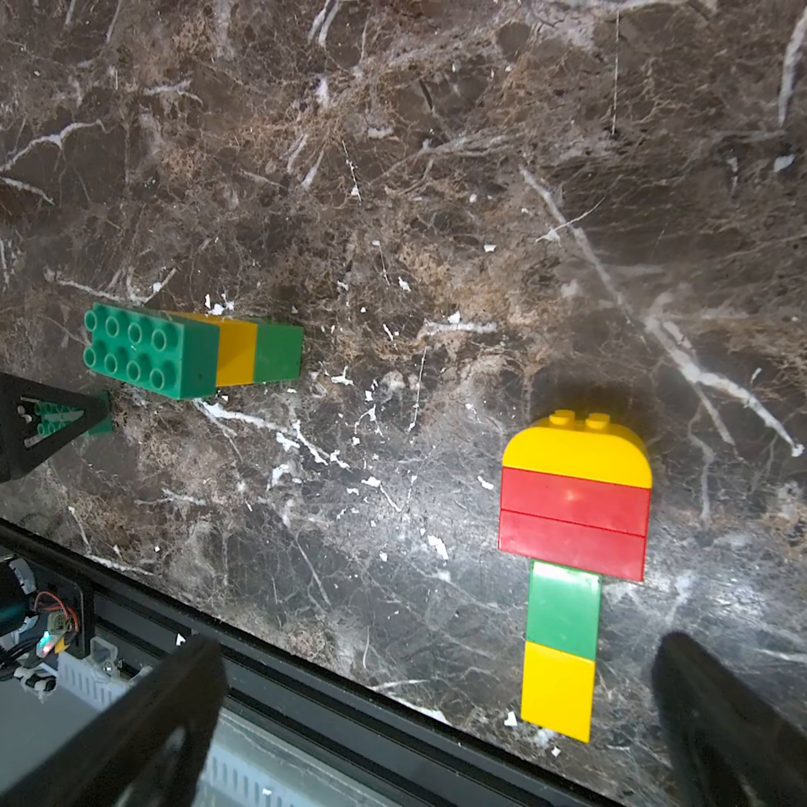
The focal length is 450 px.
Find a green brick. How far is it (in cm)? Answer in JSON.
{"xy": [563, 612], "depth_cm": 20.6}
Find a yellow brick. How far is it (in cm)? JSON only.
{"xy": [559, 674], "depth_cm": 21.0}
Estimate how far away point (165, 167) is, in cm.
32.4
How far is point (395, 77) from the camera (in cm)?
24.8
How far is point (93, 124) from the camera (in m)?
0.350
